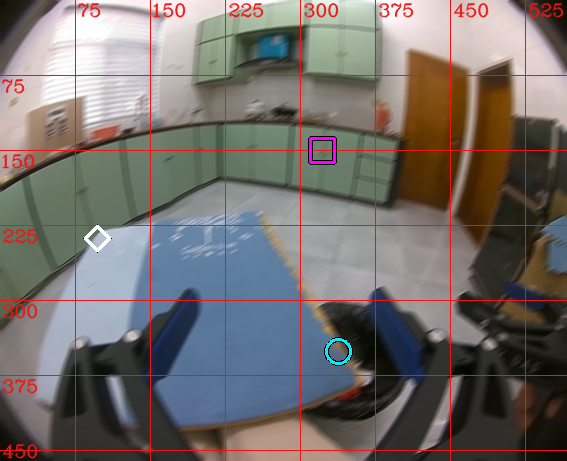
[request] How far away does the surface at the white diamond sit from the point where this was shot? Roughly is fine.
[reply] Around 49 cm.
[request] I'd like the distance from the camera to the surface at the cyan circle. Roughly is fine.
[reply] Around 28 cm.
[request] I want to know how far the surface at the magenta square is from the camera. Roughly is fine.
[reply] Around 216 cm.
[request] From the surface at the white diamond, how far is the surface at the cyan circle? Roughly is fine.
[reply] Around 71 cm.
